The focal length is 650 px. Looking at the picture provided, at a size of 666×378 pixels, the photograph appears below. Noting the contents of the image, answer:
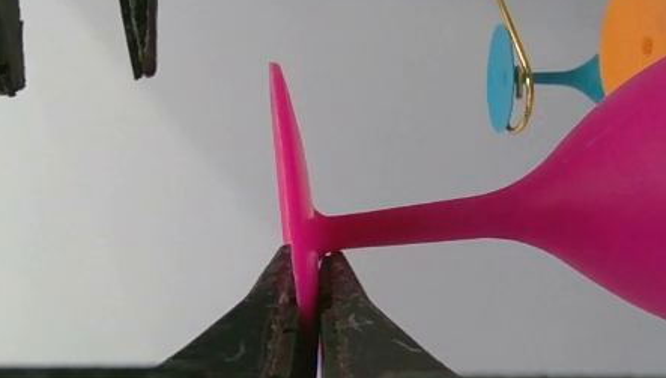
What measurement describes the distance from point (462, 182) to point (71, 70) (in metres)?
0.473

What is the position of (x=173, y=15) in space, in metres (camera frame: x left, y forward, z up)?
(0.190, 0.762, 0.206)

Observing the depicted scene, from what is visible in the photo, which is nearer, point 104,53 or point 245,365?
point 245,365

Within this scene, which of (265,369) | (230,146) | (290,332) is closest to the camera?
(265,369)

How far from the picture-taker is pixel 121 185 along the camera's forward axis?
0.725 meters

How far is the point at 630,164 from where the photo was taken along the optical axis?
128mm

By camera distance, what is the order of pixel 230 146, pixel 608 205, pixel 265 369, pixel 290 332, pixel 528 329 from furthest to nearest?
pixel 230 146 → pixel 528 329 → pixel 608 205 → pixel 290 332 → pixel 265 369

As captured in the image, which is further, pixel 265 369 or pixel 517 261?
pixel 517 261

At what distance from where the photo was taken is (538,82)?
454 millimetres

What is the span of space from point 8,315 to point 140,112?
0.877 ft

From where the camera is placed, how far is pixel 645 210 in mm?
126

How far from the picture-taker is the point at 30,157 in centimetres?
73.8

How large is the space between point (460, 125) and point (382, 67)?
111mm

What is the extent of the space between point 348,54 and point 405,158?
0.453 ft

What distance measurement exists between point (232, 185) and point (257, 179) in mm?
29

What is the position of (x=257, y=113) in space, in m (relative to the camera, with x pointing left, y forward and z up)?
(0.086, 0.733, 0.086)

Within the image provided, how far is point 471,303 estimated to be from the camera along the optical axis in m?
0.681

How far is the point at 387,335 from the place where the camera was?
0.094 m

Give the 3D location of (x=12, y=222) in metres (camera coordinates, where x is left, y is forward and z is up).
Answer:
(0.363, 0.723, -0.037)

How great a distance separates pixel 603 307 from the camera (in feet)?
2.216

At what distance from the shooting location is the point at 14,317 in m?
0.701

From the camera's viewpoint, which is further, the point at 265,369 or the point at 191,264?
the point at 191,264

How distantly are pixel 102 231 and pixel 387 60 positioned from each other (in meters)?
0.372
